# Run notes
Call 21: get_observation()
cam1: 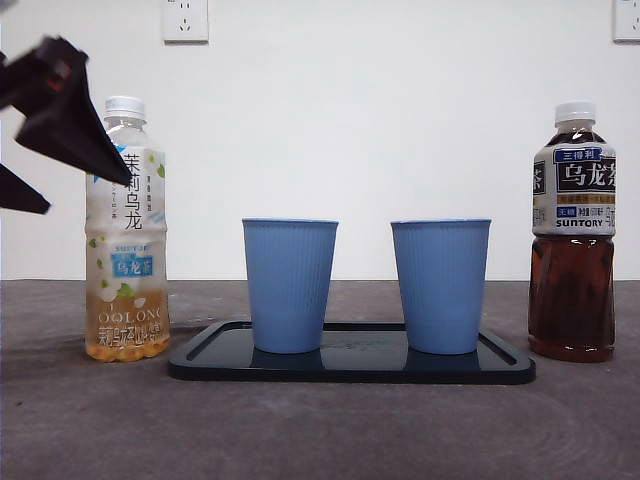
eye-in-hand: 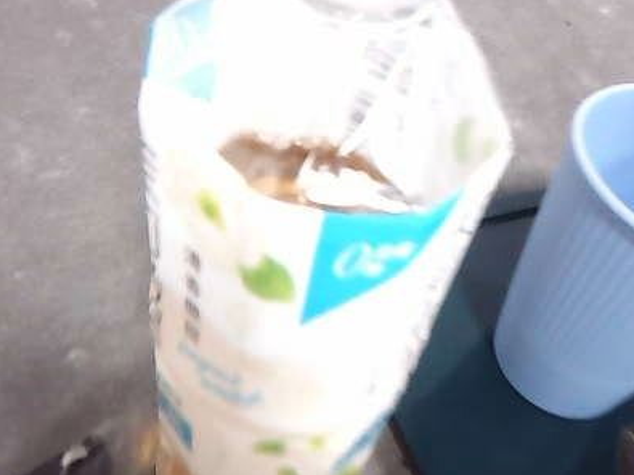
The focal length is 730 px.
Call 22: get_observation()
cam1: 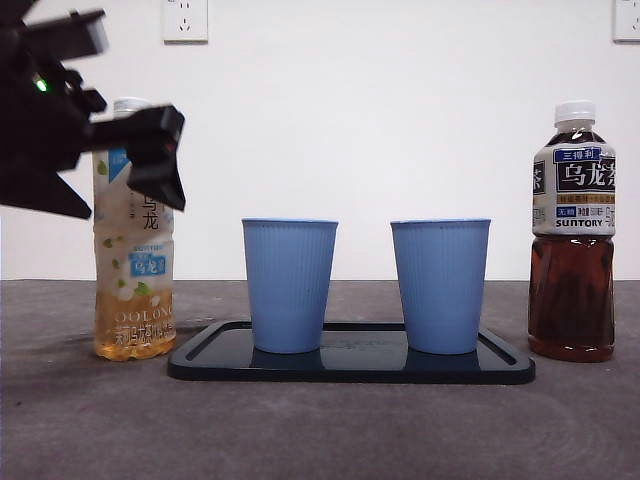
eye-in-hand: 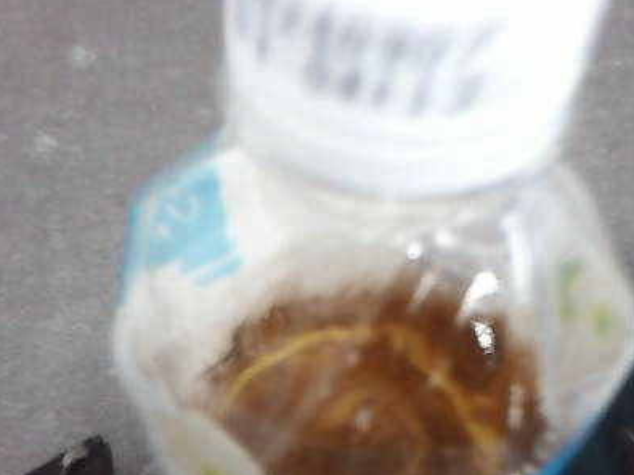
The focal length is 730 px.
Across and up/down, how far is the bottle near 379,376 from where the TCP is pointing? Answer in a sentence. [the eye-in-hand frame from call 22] Lining the jaws up with the bottle near 379,376 requires a translation of 0.1 cm to the right and 0.3 cm up.
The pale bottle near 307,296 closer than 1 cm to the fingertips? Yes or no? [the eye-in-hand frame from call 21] no
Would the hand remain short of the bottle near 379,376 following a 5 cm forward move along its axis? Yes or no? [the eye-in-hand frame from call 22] no
